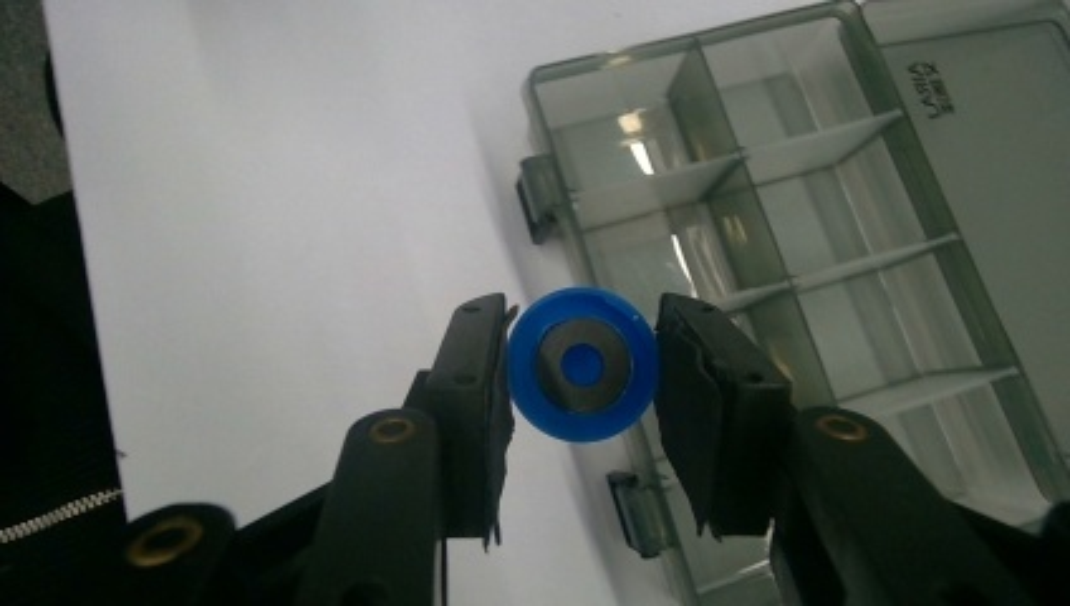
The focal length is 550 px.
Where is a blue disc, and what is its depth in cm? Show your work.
Location: (584, 367)
Edge pixels: (582, 289), (582, 440)
Apparent size = 440 - 289 = 151 px
Physical size ~ 2.4 cm
Depth = focal length * physical size / apparent size = 550 * 2.4 / 151 = 8.7 cm
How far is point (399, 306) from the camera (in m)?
0.216
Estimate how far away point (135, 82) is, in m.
0.227
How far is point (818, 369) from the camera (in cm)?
18.0
